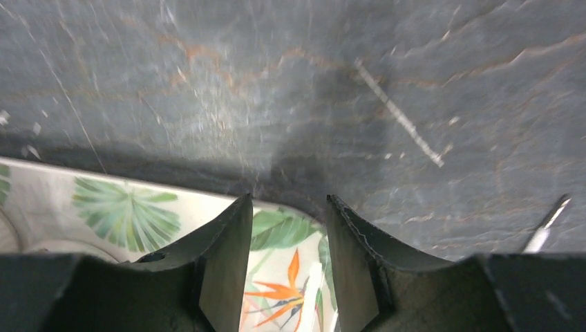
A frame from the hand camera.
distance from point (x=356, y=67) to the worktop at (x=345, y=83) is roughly 0.3 inches
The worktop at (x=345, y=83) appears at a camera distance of 5.6 inches.
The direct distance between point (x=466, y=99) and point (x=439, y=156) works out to 1.2 inches.
